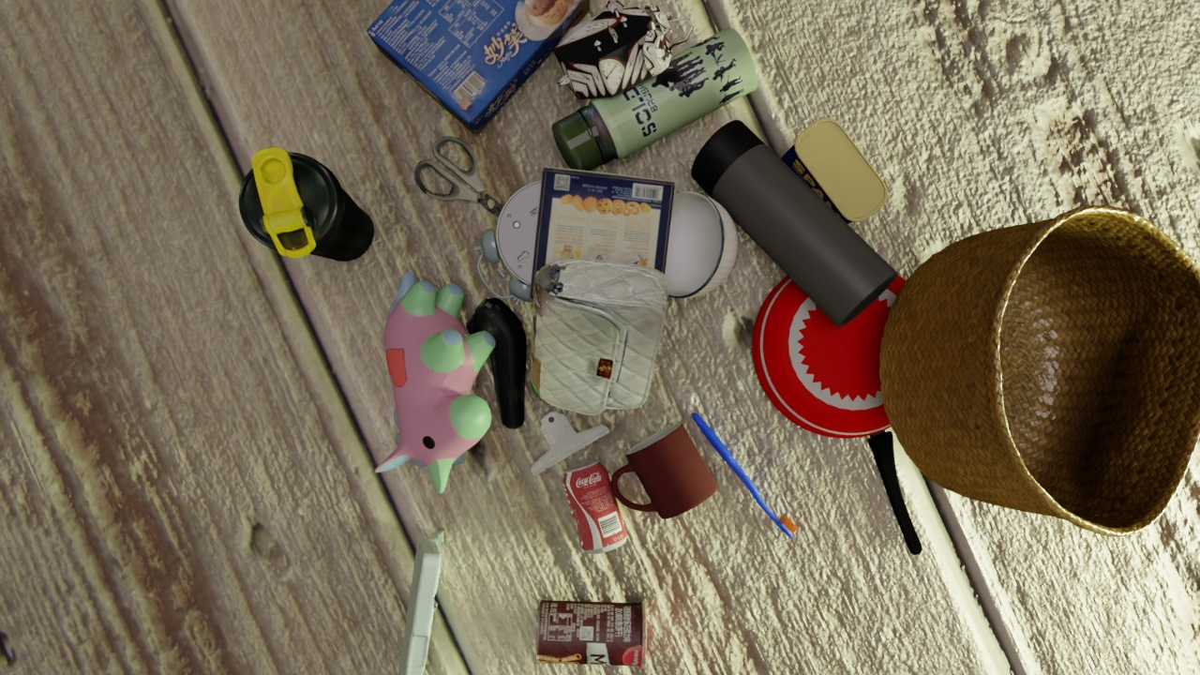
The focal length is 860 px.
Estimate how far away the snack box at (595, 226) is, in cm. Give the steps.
Endpoints: (537, 219), (670, 219)
Real span ≈ 14.4 cm
Span in pixels = 670 - 537 = 133 px
Depth = focal length × real span / span in pixels = 860 × 14.4 / 133 = 93.1 cm
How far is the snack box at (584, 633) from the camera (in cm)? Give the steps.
Endpoints: (537, 630), (644, 634)
Real span ≈ 11.9 cm
Span in pixels = √((644 - 537)² + (634 - 630)²) = 107 px
Depth = focal length × real span / span in pixels = 860 × 11.9 / 107 = 95.6 cm
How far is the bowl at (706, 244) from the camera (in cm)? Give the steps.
Endpoints: (699, 192), (686, 298)
Real span ≈ 11.8 cm
Span in pixels = √((699 - 686)² + (298 - 192)²) = 107 px
Depth = focal length × real span / span in pixels = 860 × 11.8 / 107 = 94.8 cm
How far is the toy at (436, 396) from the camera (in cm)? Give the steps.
Endpoints: (447, 284), (438, 492)
Real span ≈ 23.0 cm
Span in pixels = √((447 - 438)² + (492 - 284)²) = 208 px
Depth = focal length × real span / span in pixels = 860 × 23.0 / 208 = 95.1 cm
